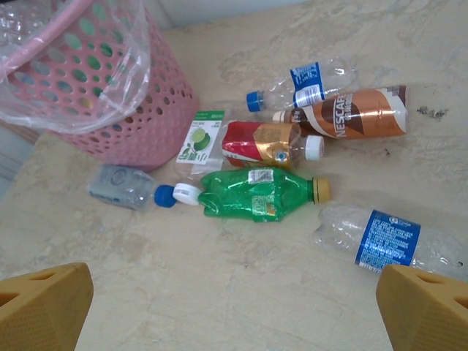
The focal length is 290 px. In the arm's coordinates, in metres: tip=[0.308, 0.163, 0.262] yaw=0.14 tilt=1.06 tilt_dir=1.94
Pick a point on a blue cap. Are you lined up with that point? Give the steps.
Blue cap: pixel (164, 199)
Going straight down, the gripper lands at: (325, 325)
Error right in the picture ≈ -0.188 m
Error up in the picture ≈ 0.157 m
Picture right, in the arm's axes = (cos(yaw), sin(yaw)) = (cos(0.14), sin(0.14)) = (0.990, 0.140)
Picture up, in the arm's axes = (-sin(yaw), cos(yaw)) = (-0.140, 0.990)
Move = error right × picture right + error up × picture up = -0.188 × (0.990, 0.140) + 0.157 × (-0.140, 0.990) = (-0.208, 0.129) m
Target = tip + move = (0.308, 0.163) + (-0.208, 0.129) = (0.100, 0.292) m
Length of the move = √((-0.208)² + 0.129²) = 0.245 m
Lined up (within 0.02 m)? 0.245 ≥ 0.02, so no
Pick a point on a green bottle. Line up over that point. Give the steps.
Green bottle: pixel (257, 194)
Going straight down, the gripper lands at: (325, 325)
Error right in the picture ≈ -0.055 m
Error up in the picture ≈ 0.142 m
Picture right, in the arm's axes = (cos(yaw), sin(yaw)) = (cos(0.14), sin(0.14)) = (0.990, 0.140)
Picture up, in the arm's axes = (-sin(yaw), cos(yaw)) = (-0.140, 0.990)
Move = error right × picture right + error up × picture up = -0.055 × (0.990, 0.140) + 0.142 × (-0.140, 0.990) = (-0.074, 0.133) m
Target = tip + move = (0.308, 0.163) + (-0.074, 0.133) = (0.234, 0.296) m
Length of the move = √((-0.074)² + 0.133²) = 0.152 m
Lined up to begin with (within 0.02 m)? 0.152 ≥ 0.02, so no
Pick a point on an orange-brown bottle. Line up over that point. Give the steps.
Orange-brown bottle: pixel (371, 112)
Going straight down, the gripper lands at: (325, 325)
Error right in the picture ≈ 0.087 m
Error up in the picture ≈ 0.203 m
Picture right, in the arm's axes = (cos(yaw), sin(yaw)) = (cos(0.14), sin(0.14)) = (0.990, 0.140)
Picture up, in the arm's axes = (-sin(yaw), cos(yaw)) = (-0.140, 0.990)
Move = error right × picture right + error up × picture up = 0.087 × (0.990, 0.140) + 0.203 × (-0.140, 0.990) = (0.058, 0.213) m
Target = tip + move = (0.308, 0.163) + (0.058, 0.213) = (0.366, 0.376) m
Length of the move = √(0.058² + 0.213²) = 0.221 m
Lined up to begin with (within 0.02 m)? 0.221 ≥ 0.02, so no
